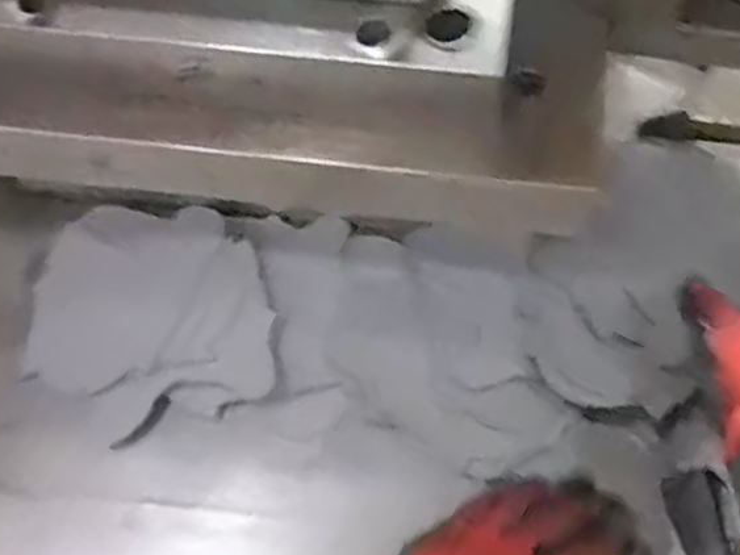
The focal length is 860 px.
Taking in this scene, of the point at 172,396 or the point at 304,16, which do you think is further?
the point at 172,396

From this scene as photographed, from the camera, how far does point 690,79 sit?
65.5cm

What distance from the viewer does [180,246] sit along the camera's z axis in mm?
615

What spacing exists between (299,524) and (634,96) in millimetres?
405

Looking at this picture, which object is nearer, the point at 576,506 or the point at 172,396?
the point at 576,506

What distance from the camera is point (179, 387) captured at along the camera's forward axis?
57.3 cm

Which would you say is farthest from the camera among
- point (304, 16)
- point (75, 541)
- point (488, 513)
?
point (75, 541)

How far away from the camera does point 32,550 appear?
1.819 feet

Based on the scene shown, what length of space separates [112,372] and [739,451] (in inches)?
15.53

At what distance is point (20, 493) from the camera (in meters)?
0.568

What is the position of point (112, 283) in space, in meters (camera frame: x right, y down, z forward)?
(-0.175, 0.005, 0.612)

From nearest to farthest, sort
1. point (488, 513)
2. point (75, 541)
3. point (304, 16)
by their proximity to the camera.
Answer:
point (488, 513) → point (304, 16) → point (75, 541)

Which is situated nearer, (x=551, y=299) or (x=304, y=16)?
(x=304, y=16)

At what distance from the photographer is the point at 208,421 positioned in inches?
22.41

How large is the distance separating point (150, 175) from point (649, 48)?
1.044 ft

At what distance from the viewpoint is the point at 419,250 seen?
0.610 meters

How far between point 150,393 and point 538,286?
10.47 inches

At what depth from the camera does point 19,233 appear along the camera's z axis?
674mm

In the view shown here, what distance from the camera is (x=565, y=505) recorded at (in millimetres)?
440

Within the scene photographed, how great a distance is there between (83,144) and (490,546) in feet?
1.057

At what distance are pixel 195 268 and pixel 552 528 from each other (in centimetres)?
30.6

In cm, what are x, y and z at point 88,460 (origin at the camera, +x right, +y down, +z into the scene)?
(-17.8, 11.8, 56.5)

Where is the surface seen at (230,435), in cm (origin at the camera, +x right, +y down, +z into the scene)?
(-8.9, 10.4, 56.8)
